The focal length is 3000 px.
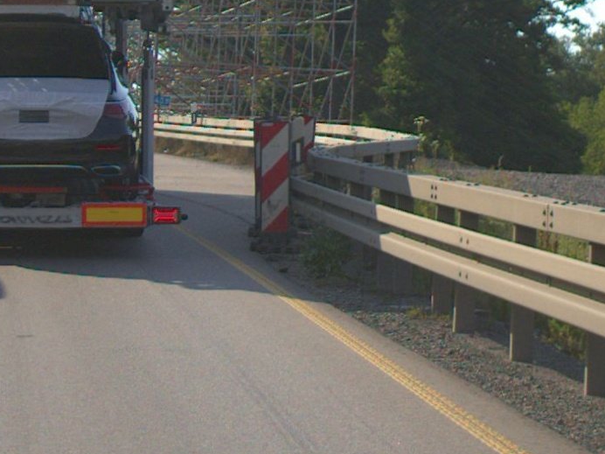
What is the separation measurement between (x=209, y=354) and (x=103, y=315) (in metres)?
2.86

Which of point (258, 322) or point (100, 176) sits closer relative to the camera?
point (258, 322)

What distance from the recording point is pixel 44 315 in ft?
64.8

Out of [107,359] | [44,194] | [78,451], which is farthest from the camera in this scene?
[44,194]

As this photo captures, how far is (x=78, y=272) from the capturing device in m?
25.1

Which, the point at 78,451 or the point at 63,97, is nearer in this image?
the point at 78,451

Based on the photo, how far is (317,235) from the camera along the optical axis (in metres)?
27.7

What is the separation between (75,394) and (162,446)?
6.83 feet

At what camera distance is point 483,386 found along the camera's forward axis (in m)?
15.4

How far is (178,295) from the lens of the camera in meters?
21.6

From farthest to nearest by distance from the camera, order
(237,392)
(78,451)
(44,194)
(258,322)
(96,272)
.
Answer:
(44,194), (96,272), (258,322), (237,392), (78,451)

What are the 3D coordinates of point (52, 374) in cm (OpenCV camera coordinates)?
(-131, 77, 1571)

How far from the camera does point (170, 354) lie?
668 inches

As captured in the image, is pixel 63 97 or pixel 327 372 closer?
pixel 327 372

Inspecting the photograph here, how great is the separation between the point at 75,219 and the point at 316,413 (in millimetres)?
11526

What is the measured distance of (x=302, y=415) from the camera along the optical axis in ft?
45.9

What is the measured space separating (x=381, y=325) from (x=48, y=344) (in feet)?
8.45

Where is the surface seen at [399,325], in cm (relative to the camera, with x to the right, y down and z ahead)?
(63, 64, 1954)

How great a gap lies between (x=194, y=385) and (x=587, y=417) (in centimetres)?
216

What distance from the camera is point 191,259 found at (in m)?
25.9

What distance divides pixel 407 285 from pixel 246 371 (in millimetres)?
7005

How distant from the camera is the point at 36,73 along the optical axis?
25363mm

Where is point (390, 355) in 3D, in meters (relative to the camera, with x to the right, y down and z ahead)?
(0.50, 0.72, 17.06)
